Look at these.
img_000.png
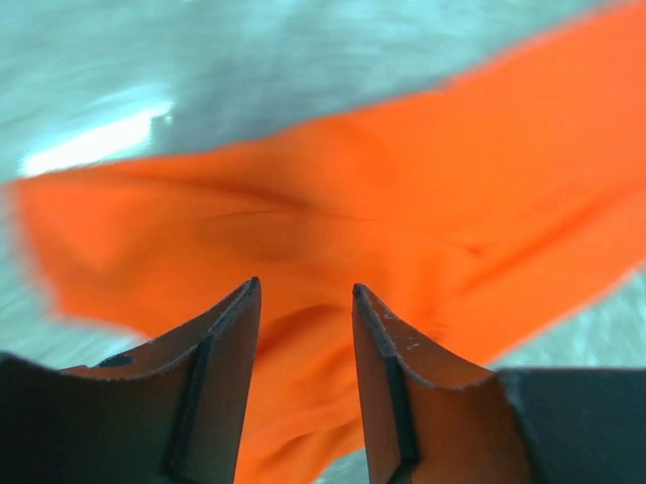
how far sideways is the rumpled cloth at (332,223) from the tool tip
right 1.1cm
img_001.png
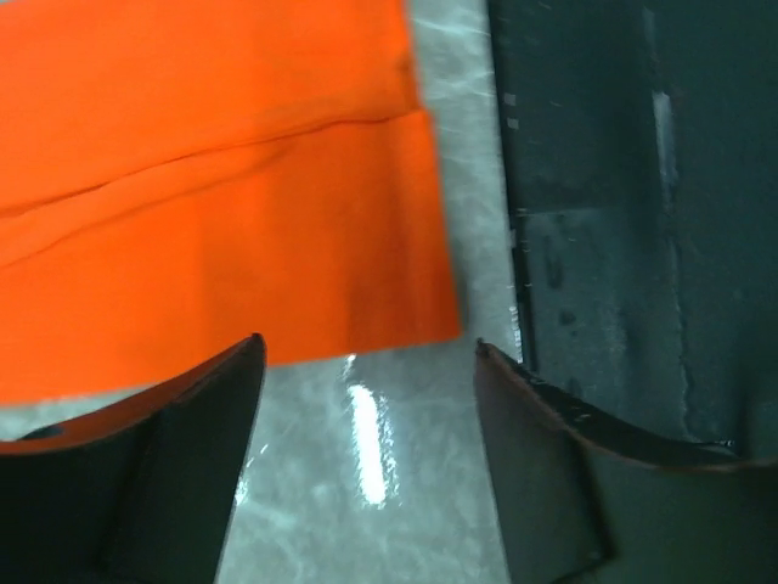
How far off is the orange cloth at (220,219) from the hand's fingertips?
around 12.9cm
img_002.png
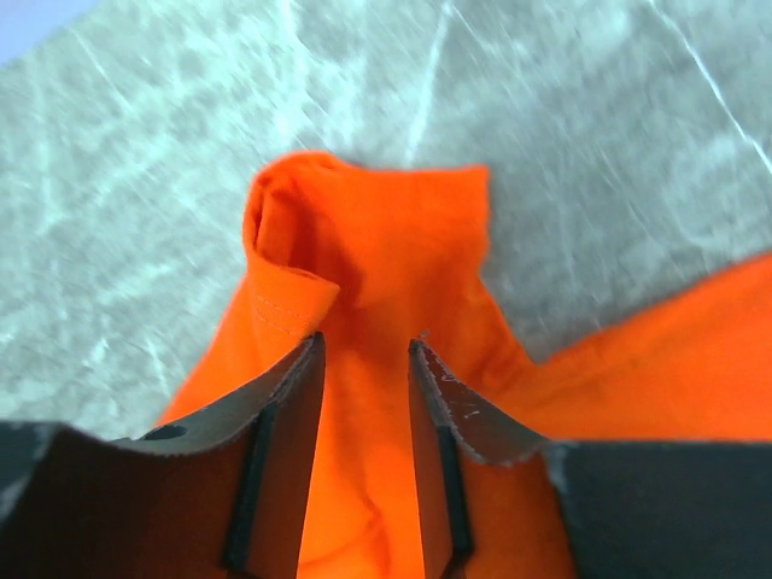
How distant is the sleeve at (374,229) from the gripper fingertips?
around 4.0cm
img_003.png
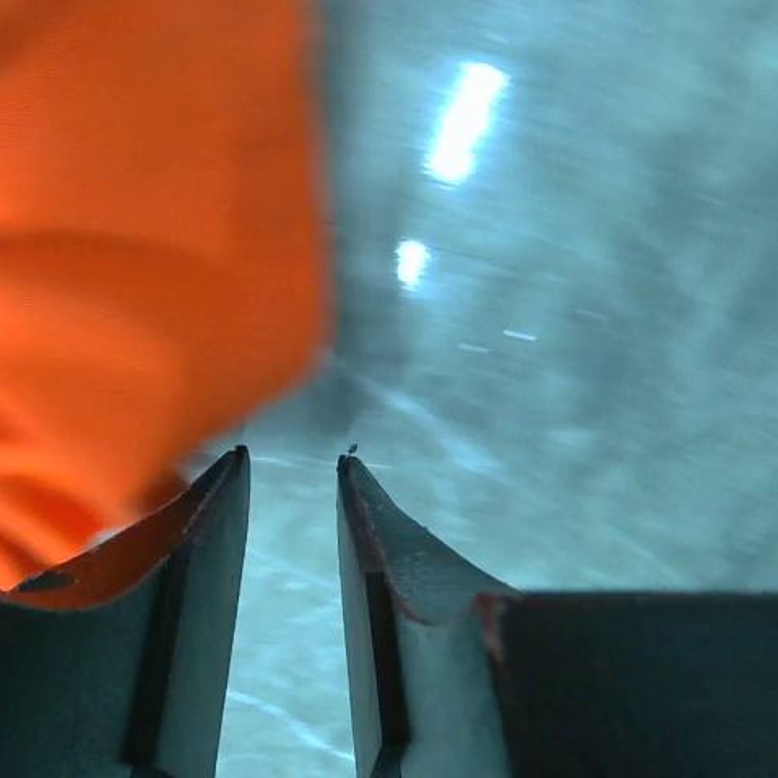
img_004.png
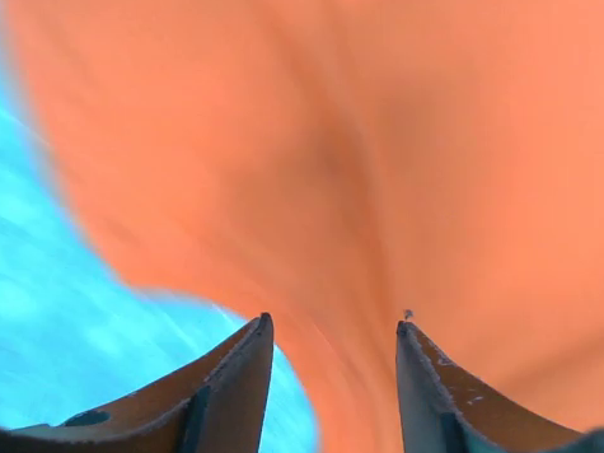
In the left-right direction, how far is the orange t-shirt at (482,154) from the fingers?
right 6.4cm
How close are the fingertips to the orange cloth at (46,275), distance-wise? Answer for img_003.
around 6.8cm
